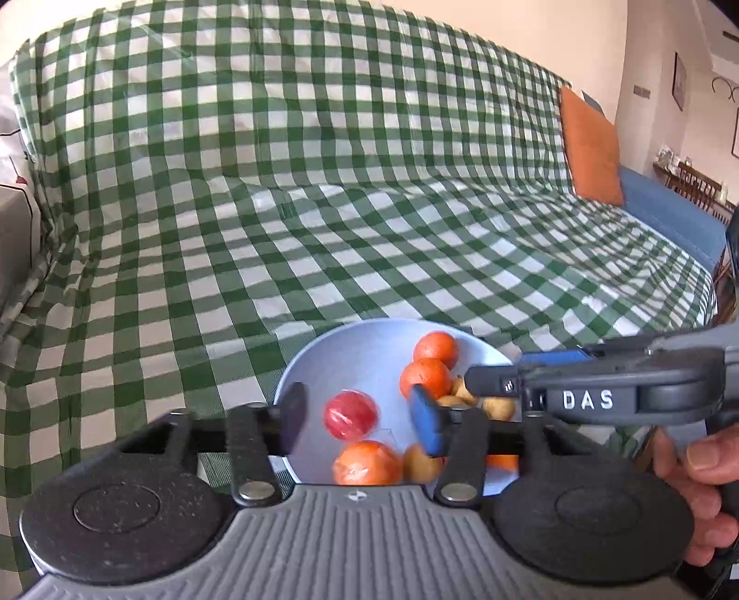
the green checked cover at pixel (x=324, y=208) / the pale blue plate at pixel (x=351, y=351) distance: 31.7 centimetres.
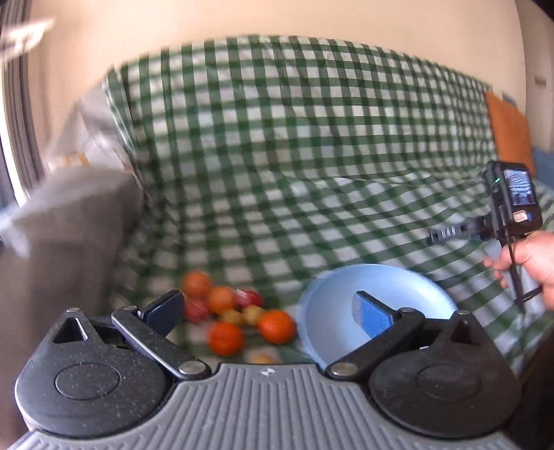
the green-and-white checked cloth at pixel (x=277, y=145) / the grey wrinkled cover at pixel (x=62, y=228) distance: 53.0 centimetres.
